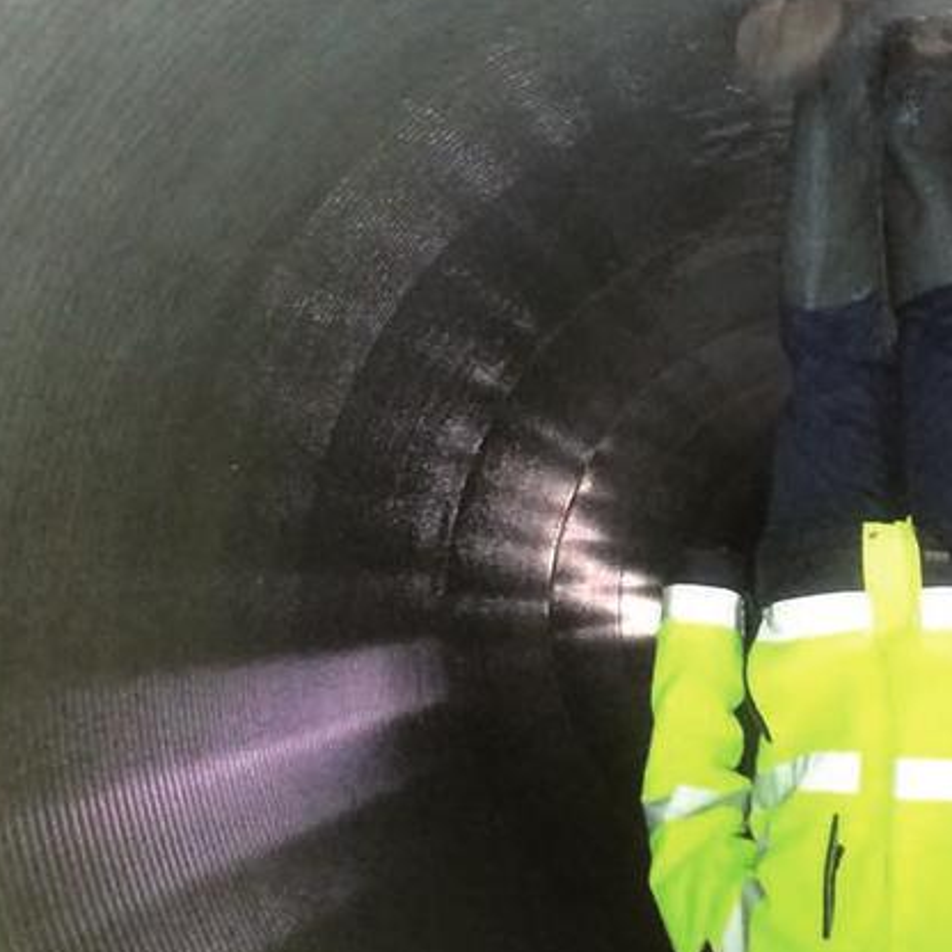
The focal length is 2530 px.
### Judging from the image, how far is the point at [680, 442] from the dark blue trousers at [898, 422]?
68 cm

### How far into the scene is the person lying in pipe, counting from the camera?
336 cm

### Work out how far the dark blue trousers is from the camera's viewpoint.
363 cm

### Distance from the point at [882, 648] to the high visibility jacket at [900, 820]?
24 cm

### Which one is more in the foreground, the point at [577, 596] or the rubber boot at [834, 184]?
the rubber boot at [834, 184]

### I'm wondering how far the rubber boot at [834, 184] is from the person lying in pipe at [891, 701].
69 cm

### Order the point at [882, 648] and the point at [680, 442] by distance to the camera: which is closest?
the point at [882, 648]

